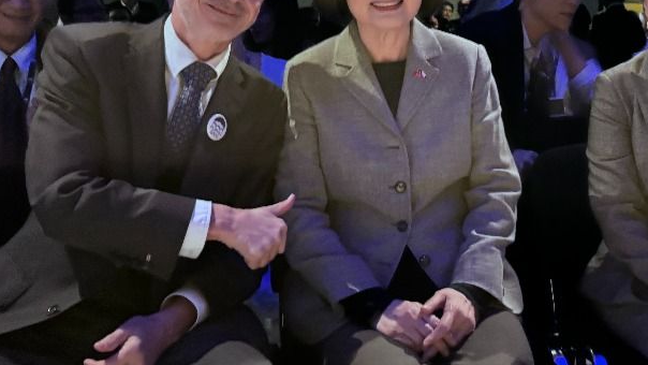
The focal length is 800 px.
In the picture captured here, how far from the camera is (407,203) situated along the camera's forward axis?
1.89 meters

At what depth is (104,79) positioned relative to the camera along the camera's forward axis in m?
1.80

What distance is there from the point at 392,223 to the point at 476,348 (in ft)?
1.19

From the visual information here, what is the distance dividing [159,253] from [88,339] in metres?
0.26

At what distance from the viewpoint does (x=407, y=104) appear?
191 cm

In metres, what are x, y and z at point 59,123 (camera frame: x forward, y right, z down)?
(1.77, -0.55, -0.12)

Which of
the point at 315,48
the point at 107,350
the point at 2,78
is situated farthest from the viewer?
the point at 2,78

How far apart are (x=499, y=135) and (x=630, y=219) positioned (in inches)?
15.5

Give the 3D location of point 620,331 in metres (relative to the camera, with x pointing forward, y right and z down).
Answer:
(1.97, 0.75, 0.38)

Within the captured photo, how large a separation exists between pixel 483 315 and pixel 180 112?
830mm

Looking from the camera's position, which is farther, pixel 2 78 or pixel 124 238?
pixel 2 78

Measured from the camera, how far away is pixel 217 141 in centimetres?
184

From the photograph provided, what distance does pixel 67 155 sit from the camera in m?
1.75

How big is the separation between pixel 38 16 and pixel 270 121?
1.18 meters

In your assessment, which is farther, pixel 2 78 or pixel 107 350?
pixel 2 78

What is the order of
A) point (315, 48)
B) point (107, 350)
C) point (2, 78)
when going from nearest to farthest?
1. point (107, 350)
2. point (315, 48)
3. point (2, 78)

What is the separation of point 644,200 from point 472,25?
1262 mm

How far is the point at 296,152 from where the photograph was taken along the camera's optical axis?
1930 mm

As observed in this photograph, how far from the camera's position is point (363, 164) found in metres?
1.89

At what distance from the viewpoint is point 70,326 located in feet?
5.84

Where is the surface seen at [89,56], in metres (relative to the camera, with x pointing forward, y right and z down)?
(1.81, -0.50, -0.27)

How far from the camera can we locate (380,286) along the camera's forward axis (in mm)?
1831

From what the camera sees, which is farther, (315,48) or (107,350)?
(315,48)
